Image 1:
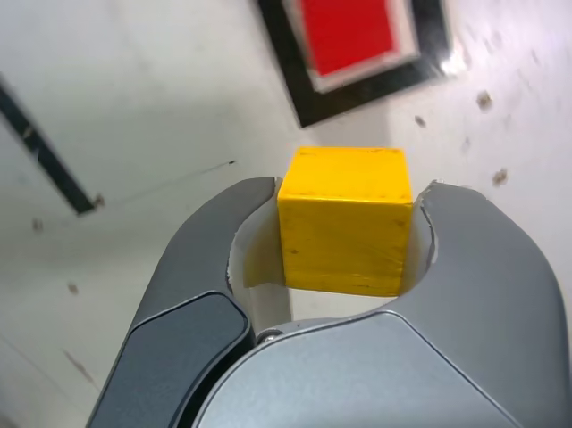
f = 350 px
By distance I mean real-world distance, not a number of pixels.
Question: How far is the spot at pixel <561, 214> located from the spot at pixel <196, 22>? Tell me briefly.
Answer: Somewhere around 273 mm.

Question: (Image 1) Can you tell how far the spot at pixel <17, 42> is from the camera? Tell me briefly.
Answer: Close to 213 mm.

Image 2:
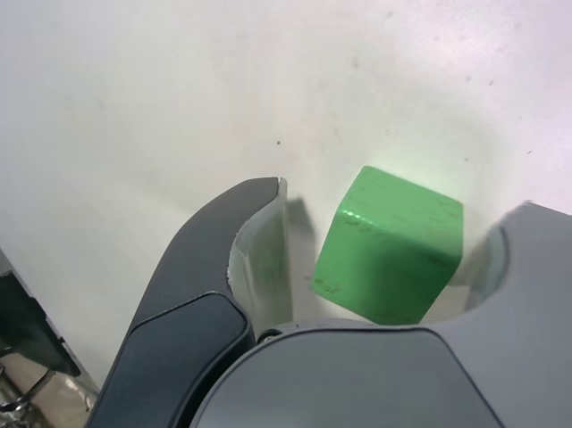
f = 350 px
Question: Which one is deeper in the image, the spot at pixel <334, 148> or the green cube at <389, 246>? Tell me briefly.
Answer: Looks like the spot at pixel <334, 148>.

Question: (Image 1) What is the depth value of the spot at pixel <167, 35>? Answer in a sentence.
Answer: The spot at pixel <167, 35> sits about 205 mm away.

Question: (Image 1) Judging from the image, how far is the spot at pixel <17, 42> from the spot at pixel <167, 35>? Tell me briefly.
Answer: About 95 mm apart.

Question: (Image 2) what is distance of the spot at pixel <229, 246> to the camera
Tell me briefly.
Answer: Approximately 85 mm.

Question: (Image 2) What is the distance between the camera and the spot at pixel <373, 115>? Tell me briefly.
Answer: Somewhere near 131 mm.

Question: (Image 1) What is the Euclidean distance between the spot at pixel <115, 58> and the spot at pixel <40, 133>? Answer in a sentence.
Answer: It's about 82 mm.

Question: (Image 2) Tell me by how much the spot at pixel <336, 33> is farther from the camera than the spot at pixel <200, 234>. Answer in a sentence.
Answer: The spot at pixel <336, 33> sits 31 mm further back.

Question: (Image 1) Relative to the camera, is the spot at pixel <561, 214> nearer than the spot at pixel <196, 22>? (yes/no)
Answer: no

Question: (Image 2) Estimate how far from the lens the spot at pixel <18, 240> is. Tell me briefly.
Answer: Depth: 303 mm.

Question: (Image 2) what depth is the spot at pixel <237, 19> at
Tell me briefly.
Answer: 133 mm, roughly.

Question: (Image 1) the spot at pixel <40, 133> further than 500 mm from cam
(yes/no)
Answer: no

